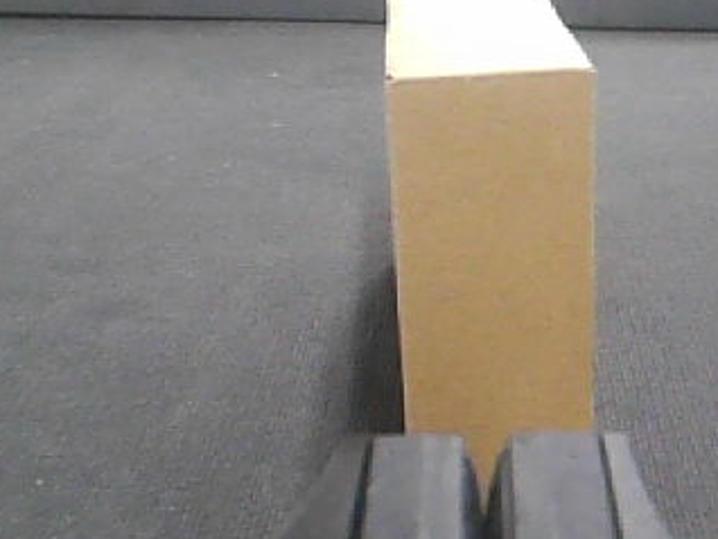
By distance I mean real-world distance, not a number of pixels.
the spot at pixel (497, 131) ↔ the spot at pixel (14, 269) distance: 33 cm.
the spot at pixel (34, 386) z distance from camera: 44 cm.
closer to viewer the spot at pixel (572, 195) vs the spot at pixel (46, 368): The spot at pixel (572, 195).
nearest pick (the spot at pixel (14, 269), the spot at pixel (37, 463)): The spot at pixel (37, 463).
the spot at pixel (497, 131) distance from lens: 27 cm.
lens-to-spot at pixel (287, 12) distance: 96 cm.
